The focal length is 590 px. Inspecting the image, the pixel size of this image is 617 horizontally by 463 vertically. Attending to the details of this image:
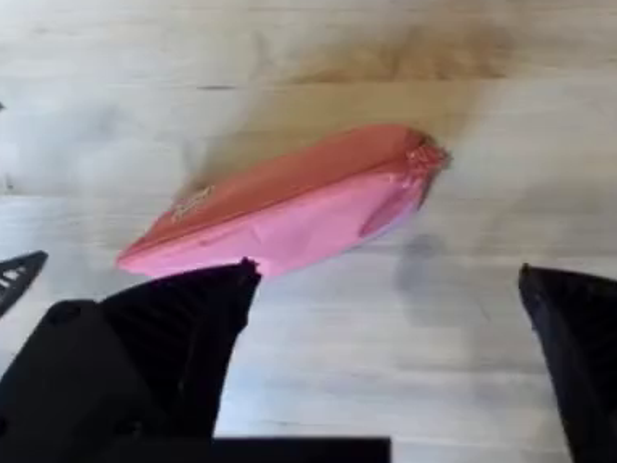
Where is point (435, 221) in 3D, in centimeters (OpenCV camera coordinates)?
(9.9, -0.7, 44.8)

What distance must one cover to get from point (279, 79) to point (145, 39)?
0.127 meters

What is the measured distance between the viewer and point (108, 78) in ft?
1.752

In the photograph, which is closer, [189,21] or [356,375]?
[356,375]

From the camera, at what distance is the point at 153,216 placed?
51.8 centimetres

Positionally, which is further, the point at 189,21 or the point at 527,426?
the point at 189,21

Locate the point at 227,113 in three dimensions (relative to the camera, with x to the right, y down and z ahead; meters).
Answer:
(-0.066, -0.098, 0.500)

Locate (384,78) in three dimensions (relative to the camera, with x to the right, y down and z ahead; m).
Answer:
(0.060, -0.122, 0.462)

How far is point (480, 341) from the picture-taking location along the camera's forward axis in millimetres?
438

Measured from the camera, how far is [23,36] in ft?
1.840

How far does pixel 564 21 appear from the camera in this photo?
42.2cm

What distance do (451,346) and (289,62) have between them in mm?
262

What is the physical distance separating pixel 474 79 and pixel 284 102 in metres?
0.154

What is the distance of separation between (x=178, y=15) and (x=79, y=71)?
0.102 meters

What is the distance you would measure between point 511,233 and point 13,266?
32.9cm

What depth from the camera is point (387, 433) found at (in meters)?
0.459

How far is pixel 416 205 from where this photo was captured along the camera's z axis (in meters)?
0.451

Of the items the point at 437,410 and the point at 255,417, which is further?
the point at 255,417

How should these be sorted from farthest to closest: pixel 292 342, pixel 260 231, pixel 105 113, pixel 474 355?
pixel 105 113 > pixel 292 342 > pixel 474 355 > pixel 260 231

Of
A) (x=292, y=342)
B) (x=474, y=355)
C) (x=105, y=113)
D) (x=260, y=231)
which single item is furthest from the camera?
(x=105, y=113)

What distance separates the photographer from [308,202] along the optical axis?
0.388m

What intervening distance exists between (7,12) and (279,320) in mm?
374

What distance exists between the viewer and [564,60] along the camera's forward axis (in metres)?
0.422
